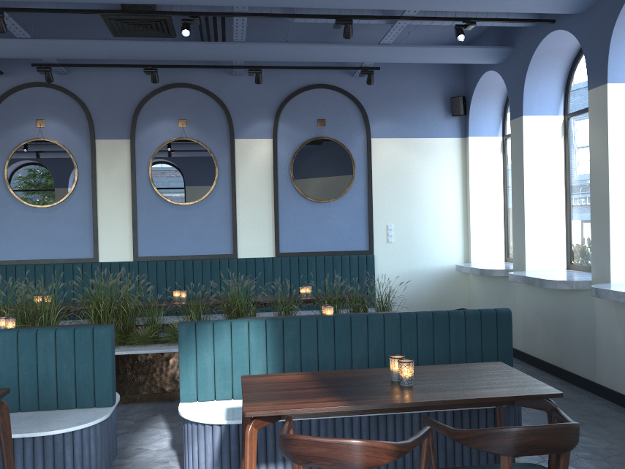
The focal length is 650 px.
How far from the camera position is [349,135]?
8497 mm

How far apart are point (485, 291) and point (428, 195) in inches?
58.0

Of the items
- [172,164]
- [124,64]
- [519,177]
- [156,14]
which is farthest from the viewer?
[172,164]

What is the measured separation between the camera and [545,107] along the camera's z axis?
7011 millimetres

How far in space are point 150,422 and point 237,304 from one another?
1454 millimetres

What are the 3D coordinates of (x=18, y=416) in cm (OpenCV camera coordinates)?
(-174, 108, 387)

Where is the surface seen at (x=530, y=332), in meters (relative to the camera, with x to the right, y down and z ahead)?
(2.34, 1.06, 6.94)

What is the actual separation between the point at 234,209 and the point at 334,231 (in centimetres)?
133

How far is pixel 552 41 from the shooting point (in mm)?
6537

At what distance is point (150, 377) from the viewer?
19.0ft

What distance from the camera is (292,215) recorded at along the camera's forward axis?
8.41m

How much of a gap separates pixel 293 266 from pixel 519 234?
111 inches

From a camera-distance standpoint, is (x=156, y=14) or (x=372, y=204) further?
(x=372, y=204)

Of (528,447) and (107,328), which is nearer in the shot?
(528,447)

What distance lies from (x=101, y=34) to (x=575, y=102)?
5504 mm

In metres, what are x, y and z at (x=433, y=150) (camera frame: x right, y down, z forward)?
(1.62, -1.13, 8.64)

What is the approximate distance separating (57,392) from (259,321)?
4.26 ft

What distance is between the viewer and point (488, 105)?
8526 mm

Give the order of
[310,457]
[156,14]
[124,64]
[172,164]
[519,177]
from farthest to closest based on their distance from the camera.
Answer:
1. [172,164]
2. [124,64]
3. [519,177]
4. [156,14]
5. [310,457]

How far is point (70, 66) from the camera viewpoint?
7.53 m

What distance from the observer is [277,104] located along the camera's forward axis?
8.38 meters

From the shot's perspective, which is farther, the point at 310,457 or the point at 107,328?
the point at 107,328

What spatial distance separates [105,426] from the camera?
391 centimetres
